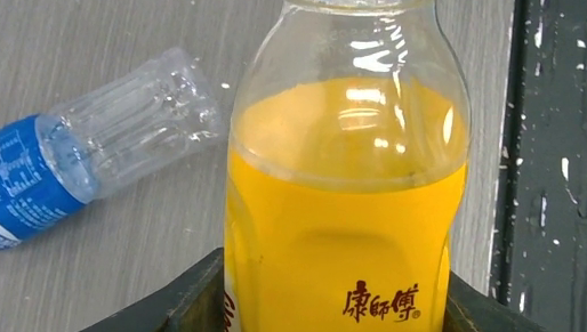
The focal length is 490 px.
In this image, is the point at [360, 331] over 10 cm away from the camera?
no
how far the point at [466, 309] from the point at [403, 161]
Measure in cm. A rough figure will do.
4 cm
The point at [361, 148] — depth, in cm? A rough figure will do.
7 cm
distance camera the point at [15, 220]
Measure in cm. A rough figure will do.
29 cm
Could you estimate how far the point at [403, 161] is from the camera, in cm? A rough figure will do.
7 cm
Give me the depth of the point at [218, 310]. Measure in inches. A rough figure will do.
5 in
